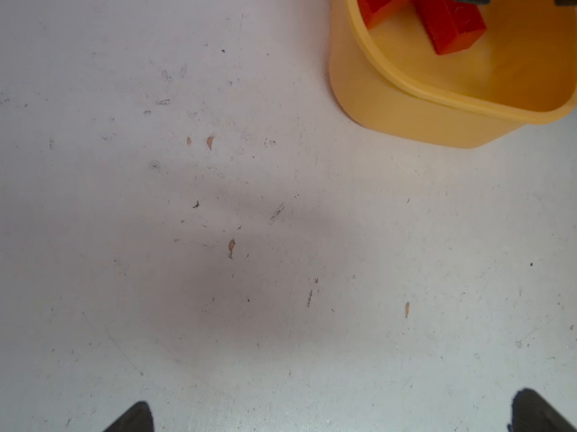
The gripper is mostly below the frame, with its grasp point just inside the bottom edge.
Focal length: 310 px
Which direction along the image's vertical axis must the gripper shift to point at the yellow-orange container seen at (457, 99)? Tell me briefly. In the picture, up.
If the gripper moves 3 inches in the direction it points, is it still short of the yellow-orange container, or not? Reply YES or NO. YES
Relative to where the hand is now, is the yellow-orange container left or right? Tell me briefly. Right, no doubt.
